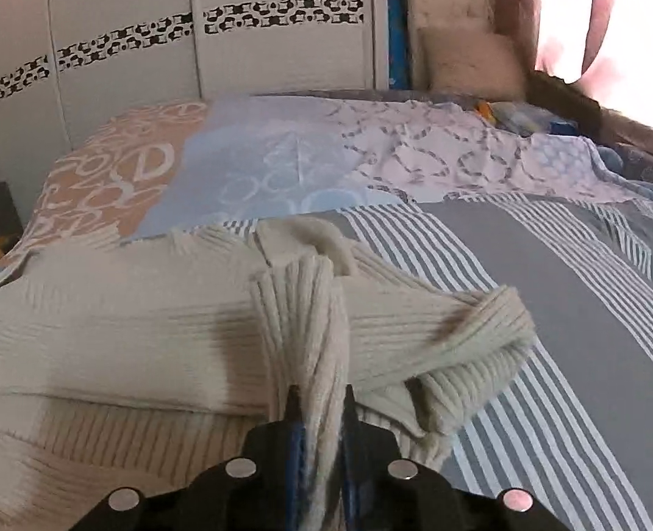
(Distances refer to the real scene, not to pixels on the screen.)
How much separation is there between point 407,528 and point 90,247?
0.326 meters

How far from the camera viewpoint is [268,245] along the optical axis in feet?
0.981

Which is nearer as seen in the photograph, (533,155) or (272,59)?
(533,155)

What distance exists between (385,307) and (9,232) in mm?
2714

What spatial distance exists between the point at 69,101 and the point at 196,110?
1172 millimetres

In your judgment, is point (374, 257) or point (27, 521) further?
point (374, 257)

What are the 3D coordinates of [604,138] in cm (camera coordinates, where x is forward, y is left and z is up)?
(138.6, -134.4, 65.5)

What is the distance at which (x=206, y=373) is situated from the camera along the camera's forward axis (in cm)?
18.1

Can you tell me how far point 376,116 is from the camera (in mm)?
1445

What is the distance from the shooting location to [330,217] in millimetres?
373

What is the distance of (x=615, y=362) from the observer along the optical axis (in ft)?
0.627

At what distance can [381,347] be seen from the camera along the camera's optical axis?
0.170m

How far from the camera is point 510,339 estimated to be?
17.6cm

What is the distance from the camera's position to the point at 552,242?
0.324 metres

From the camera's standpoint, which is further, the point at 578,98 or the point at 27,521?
the point at 578,98

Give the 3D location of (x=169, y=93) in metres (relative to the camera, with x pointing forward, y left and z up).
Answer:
(1.938, 0.912, 1.044)

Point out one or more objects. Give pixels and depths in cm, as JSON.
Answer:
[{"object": "striped bed", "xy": [620, 378], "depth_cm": 17.9}]

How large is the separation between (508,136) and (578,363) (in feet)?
3.608
